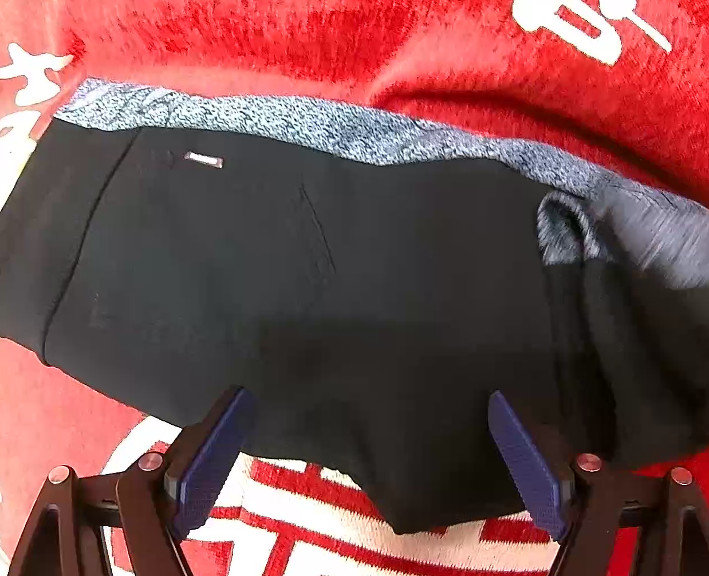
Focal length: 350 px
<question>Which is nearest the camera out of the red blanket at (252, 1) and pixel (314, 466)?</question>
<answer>Should be pixel (314, 466).</answer>
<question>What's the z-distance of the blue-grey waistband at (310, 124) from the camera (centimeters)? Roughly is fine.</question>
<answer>Approximately 20 centimeters.</answer>
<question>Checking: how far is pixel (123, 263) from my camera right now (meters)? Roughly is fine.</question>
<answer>0.17 meters or so.</answer>
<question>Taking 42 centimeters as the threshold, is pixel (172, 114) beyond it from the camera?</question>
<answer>no</answer>
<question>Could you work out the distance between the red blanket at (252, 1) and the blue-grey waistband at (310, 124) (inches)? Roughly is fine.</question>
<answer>Around 4 inches, point to point.</answer>
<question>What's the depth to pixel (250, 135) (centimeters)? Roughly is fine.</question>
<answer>It's 20 centimeters away.</answer>
